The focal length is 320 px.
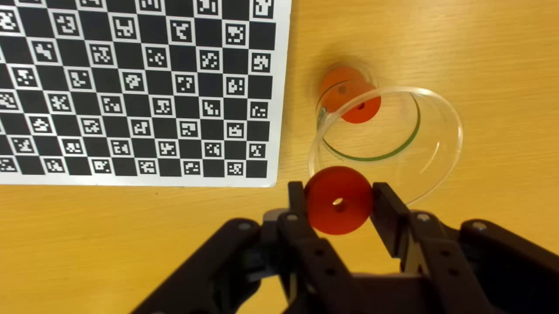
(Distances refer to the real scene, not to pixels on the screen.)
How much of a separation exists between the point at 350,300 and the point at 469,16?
0.271 metres

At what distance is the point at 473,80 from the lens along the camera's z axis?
0.950 ft

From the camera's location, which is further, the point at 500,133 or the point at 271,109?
the point at 500,133

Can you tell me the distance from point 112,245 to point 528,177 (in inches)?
19.18

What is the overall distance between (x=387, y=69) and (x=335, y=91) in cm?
5.9

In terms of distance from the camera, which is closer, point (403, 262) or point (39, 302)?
point (403, 262)

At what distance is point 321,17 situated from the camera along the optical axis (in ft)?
0.819

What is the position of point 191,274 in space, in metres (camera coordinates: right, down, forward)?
(-0.026, 0.034, 0.093)

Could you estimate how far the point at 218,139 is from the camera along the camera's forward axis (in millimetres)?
286

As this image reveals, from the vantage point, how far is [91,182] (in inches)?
11.75

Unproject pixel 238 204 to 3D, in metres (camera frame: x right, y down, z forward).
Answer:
(-0.047, 0.050, 0.356)

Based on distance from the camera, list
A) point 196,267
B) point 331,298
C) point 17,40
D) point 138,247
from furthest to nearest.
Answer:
1. point 138,247
2. point 17,40
3. point 196,267
4. point 331,298

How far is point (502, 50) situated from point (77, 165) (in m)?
0.386

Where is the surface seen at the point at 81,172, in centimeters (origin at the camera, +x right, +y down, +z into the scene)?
(-18.2, 1.3, 29.3)

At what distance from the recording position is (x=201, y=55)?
0.248 m

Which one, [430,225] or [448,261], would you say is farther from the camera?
[430,225]

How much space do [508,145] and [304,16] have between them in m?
0.254

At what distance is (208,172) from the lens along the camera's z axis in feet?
0.994

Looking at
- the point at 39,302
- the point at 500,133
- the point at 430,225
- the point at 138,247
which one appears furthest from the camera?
the point at 39,302

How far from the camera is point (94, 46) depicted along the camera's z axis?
23.9cm

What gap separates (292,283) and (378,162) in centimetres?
24.9

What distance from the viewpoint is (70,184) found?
0.980 feet

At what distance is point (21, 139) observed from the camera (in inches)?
10.71
